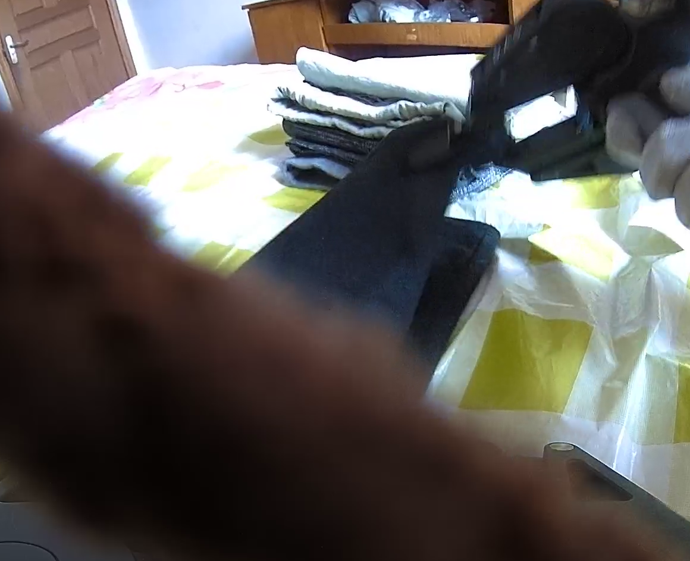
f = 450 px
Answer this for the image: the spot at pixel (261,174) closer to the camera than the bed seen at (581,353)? No.
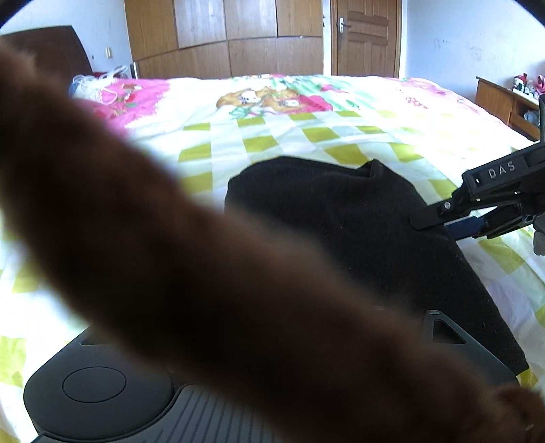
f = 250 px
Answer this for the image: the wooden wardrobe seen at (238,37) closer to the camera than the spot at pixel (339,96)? No.
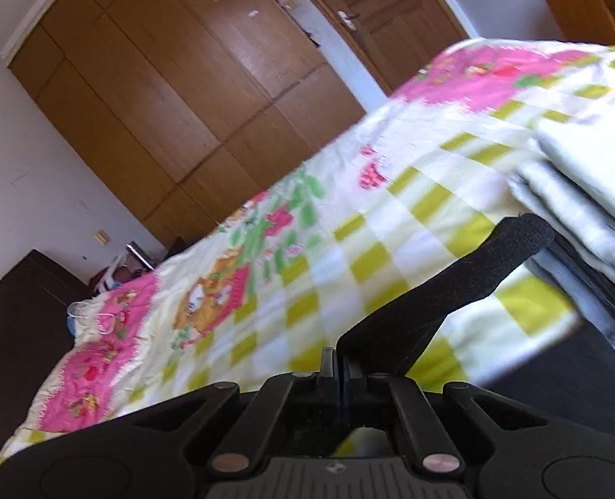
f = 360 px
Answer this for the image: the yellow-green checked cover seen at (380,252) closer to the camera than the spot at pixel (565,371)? No.
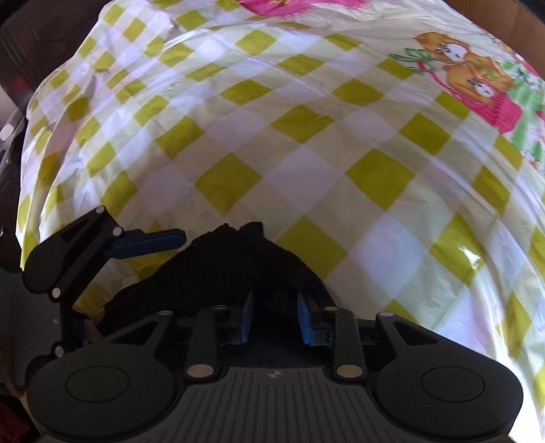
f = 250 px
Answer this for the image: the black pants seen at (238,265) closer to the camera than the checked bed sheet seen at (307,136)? Yes.
